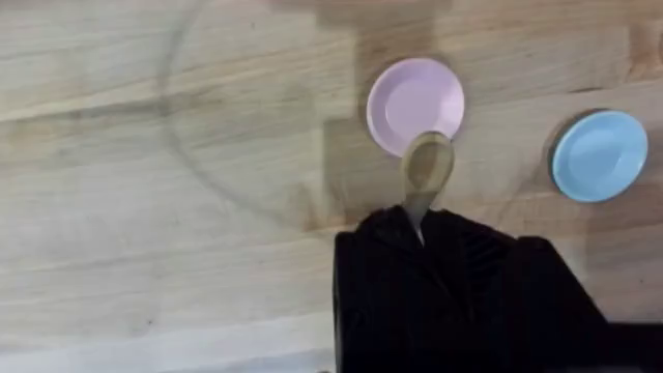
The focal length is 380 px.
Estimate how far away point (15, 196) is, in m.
0.333
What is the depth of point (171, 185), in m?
0.334
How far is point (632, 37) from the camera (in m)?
0.303
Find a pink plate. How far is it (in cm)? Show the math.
Position in the image: (415, 98)
Edge pixels: (366, 122), (461, 85)
Span in the image = √((461 - 366)² + (122 - 85)²) = 102 px
True span ≈ 8.0 cm
Distance = focal length × true span / span in the image = 380 × 8.0 / 102 = 29.8 cm
